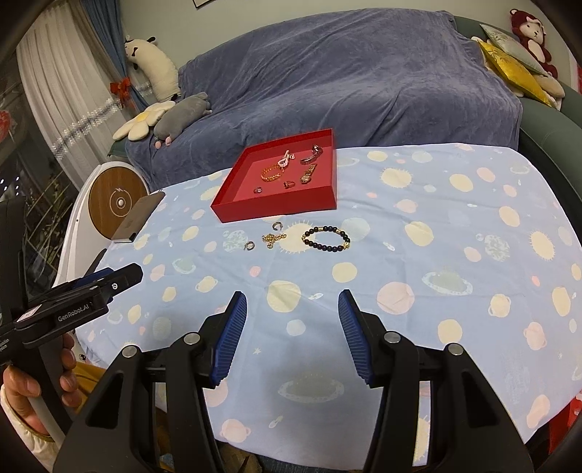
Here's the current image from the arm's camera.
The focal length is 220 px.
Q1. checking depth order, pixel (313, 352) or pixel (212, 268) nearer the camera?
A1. pixel (313, 352)

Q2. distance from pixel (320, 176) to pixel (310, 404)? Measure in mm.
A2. 407

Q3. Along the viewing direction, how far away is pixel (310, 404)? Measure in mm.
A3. 196

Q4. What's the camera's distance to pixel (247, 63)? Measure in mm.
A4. 1119

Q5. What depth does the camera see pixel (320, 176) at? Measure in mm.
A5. 457

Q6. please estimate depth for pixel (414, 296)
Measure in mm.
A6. 242

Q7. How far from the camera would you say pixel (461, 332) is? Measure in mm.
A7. 189

